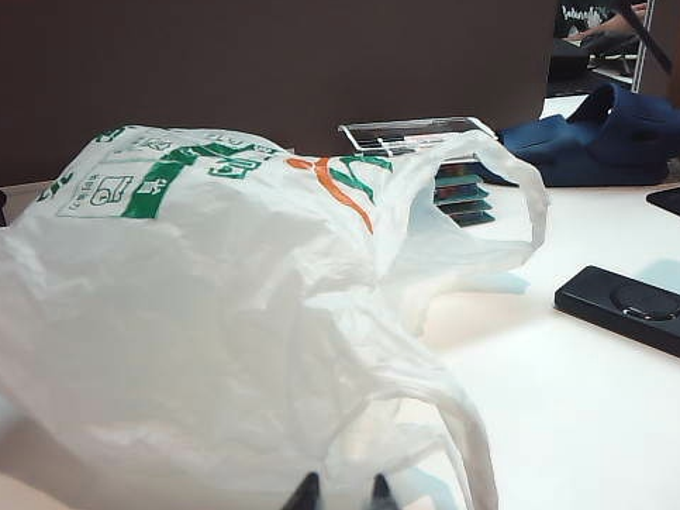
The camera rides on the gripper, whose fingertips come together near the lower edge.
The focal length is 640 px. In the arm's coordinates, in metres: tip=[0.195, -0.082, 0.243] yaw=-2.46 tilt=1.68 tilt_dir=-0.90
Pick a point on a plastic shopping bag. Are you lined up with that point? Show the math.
Plastic shopping bag: pixel (200, 307)
Where the gripper would land, going straight down: below the image
Gap right in the image ≈ -0.109 m
Gap up in the image ≈ 0.237 m
Image right, in the arm's axes = (cos(yaw), sin(yaw)) = (cos(-2.46), sin(-2.46)) = (-0.777, -0.630)
Image up, in the arm's axes = (-sin(yaw), cos(yaw)) = (0.630, -0.777)
Move = gap right · image right + gap up · image up = -0.109 · (-0.777, -0.630) + 0.237 · (0.630, -0.777) = (0.234, -0.115) m
New position = tip + move = (0.195, -0.082) + (0.234, -0.115) = (0.429, -0.197) m
Distance to move = √(0.234² + (-0.115)²) = 0.261 m
Lined up (within 0.02 m)? 0.261 ≥ 0.02, so no
